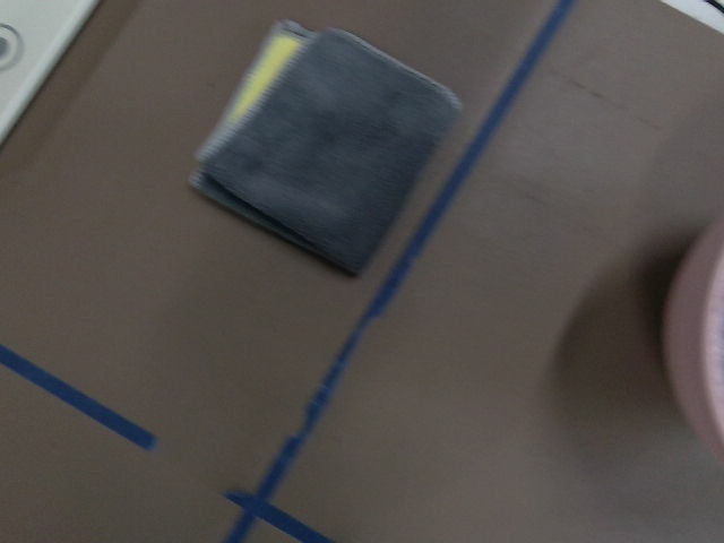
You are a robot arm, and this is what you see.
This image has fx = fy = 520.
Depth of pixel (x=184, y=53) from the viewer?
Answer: 33.5 cm
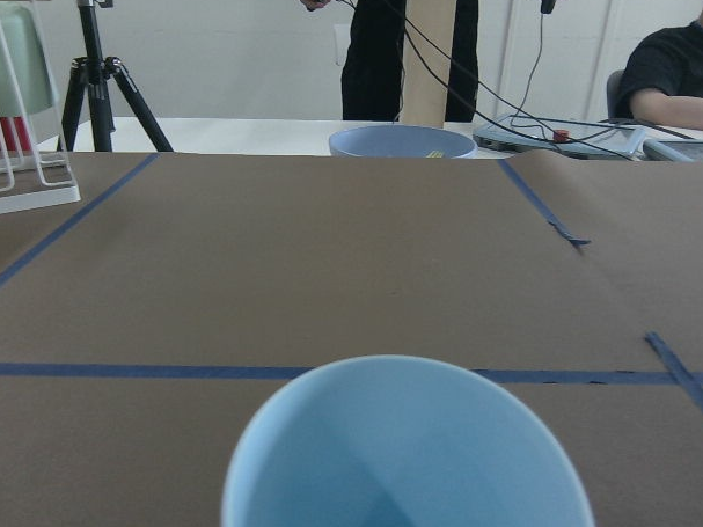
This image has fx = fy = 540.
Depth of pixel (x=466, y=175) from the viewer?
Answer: 57.0 cm
